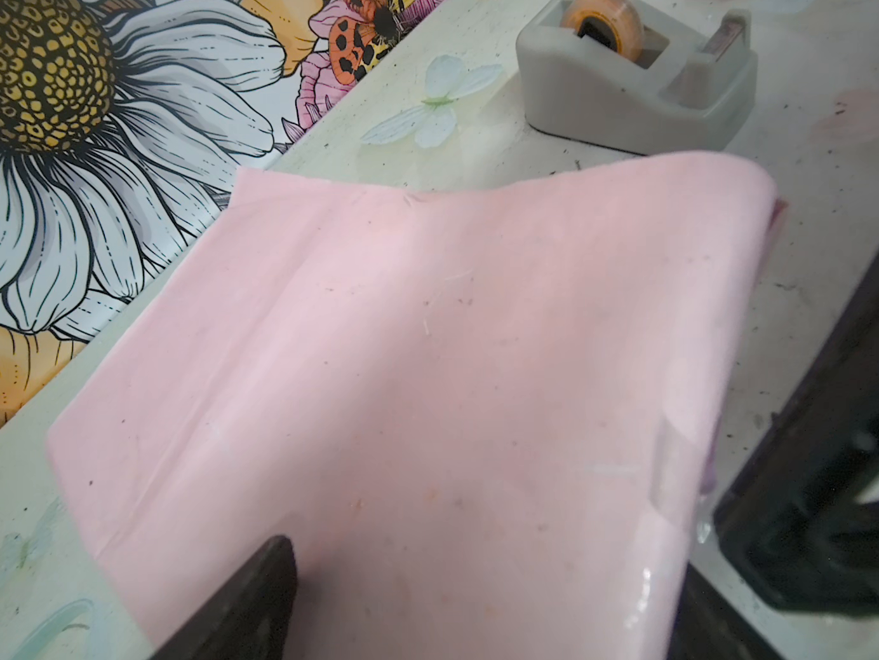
Projected onto the approach axis, the distance from the fingertips to the tape dispenser at column 634, row 95 comes to 16.8 centimeters.
In the end effector frame, the vertical misalignment between the approach axis and the tape dispenser at column 634, row 95 is 8.5 centimeters up.
Getting the TCP in line with the paper at column 434, row 359 takes 0.7 centimeters left and 3.1 centimeters up.
The off-center distance of the tape dispenser at column 634, row 95 from the gripper centerline is 8.3 centimeters right.
